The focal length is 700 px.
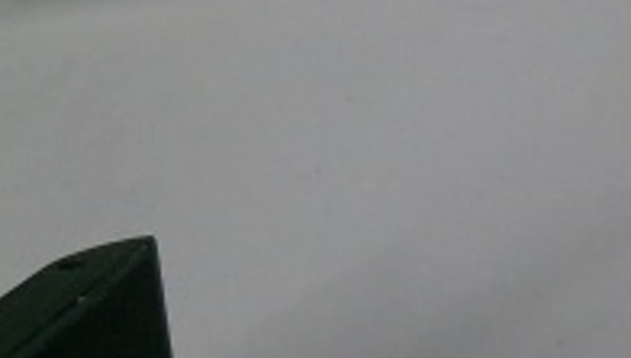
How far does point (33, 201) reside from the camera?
227 millimetres

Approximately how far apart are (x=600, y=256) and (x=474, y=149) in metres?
0.047

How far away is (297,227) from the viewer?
0.635 ft

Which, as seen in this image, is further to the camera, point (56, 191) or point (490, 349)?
point (56, 191)

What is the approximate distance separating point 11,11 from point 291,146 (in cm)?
13.6

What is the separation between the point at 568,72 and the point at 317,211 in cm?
8.3

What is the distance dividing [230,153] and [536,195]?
0.091 meters

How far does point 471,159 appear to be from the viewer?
0.189 m

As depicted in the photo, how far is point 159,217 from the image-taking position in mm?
209

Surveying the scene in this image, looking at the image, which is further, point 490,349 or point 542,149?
point 542,149

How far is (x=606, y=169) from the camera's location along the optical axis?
0.175 m

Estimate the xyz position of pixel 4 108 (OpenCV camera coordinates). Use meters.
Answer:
(-0.099, -0.022, 0.256)

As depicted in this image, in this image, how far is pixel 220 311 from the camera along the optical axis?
18.5 centimetres

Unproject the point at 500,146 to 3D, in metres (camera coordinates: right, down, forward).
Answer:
(0.051, -0.009, 0.189)

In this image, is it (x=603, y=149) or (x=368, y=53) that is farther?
(x=368, y=53)

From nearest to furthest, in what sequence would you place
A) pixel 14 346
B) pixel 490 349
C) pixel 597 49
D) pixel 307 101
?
pixel 14 346 → pixel 490 349 → pixel 597 49 → pixel 307 101

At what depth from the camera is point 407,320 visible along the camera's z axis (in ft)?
0.550

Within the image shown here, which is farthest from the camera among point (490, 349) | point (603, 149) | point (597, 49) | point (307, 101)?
point (307, 101)

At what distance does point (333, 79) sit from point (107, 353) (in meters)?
0.152

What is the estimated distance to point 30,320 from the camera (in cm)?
7.5

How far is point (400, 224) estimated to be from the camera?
184 millimetres

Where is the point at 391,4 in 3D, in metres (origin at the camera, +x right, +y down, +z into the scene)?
(0.026, -0.056, 0.234)

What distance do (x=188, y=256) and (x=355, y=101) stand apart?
0.215 feet
